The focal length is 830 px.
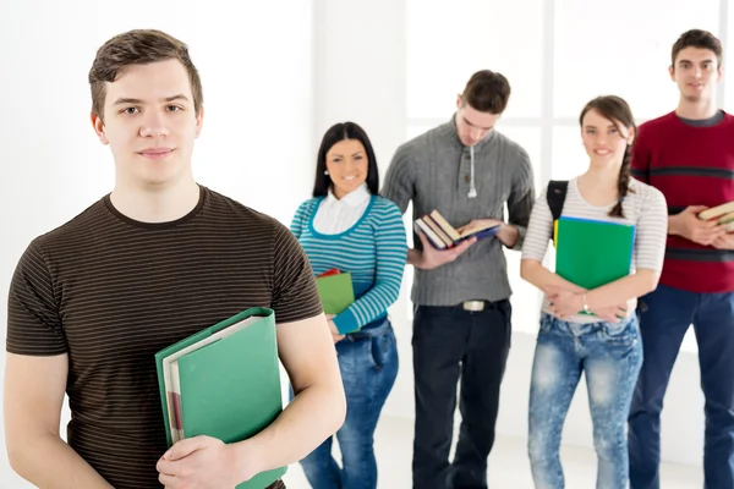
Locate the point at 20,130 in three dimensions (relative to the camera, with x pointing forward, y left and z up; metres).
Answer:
(2.55, 1.07, 0.35)

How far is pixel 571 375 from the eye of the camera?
2.70 meters

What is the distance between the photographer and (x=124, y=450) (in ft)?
4.22

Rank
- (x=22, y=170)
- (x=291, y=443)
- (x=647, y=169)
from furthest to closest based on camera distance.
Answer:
1. (x=647, y=169)
2. (x=22, y=170)
3. (x=291, y=443)

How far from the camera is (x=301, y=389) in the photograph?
134 centimetres

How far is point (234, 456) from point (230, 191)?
8.51 feet

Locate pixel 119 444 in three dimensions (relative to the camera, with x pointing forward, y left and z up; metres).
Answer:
(1.29, 0.38, -0.31)

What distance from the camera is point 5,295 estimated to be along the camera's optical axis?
256cm

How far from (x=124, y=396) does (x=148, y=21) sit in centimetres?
222

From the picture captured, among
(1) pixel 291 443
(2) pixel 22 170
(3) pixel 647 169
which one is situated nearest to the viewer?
(1) pixel 291 443

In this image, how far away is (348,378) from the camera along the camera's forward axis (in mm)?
2701

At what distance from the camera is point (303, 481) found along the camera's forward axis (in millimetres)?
3615

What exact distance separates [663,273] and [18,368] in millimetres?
2357

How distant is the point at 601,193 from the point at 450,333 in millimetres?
717

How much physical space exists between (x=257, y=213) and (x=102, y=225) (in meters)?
0.25

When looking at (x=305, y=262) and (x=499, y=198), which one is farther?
(x=499, y=198)

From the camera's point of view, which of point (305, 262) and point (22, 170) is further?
point (22, 170)

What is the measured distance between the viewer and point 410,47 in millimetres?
4188

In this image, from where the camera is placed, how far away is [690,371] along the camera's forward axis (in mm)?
3678

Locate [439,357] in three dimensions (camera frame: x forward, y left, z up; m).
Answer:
(2.97, -0.26, -0.41)

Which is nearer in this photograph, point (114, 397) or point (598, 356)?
point (114, 397)

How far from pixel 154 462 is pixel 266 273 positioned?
1.12 ft

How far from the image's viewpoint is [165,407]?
1190 millimetres
